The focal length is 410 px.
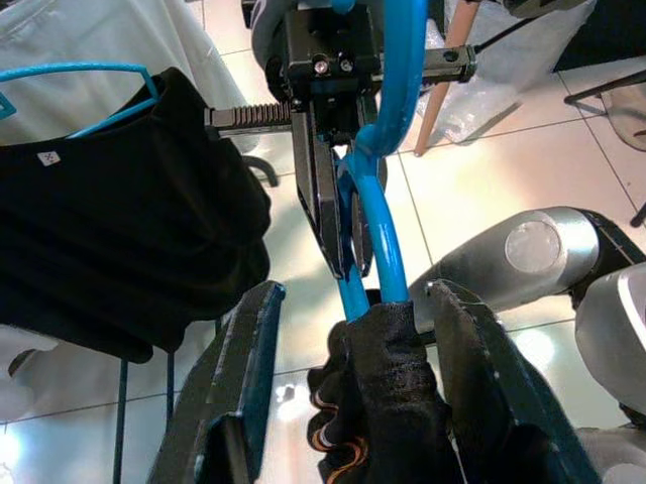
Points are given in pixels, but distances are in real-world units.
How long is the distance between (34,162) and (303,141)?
0.310 meters

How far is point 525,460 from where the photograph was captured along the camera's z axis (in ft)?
0.220

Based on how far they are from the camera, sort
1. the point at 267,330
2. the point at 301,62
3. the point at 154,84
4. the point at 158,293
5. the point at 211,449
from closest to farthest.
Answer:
the point at 211,449
the point at 267,330
the point at 301,62
the point at 154,84
the point at 158,293

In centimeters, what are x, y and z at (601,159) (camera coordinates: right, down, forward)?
(75.6, -21.9, 112.2)

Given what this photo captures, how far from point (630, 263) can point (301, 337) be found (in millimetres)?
693

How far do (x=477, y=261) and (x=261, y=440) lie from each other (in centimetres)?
36.4

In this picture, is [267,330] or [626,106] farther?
[626,106]

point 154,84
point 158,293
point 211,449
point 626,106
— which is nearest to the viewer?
point 211,449

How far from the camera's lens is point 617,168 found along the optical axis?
1115mm

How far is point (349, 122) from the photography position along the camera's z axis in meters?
0.176

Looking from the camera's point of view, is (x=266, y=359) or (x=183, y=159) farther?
(x=183, y=159)

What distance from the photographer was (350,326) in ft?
0.332

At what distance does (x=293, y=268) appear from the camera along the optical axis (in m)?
0.989

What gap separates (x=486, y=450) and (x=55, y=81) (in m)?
0.485

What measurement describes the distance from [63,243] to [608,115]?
138.6 centimetres

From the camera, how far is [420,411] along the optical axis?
3.32 inches

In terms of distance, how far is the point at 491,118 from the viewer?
1.251 meters

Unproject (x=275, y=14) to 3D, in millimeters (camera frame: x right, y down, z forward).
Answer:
(-21, -93, 169)

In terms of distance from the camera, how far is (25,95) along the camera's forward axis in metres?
0.389

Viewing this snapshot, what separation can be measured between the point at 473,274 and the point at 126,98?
17.19 inches

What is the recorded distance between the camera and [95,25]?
0.419 meters

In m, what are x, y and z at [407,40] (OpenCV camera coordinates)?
(0.014, -0.035, 0.072)

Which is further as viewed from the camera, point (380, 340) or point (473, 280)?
point (473, 280)
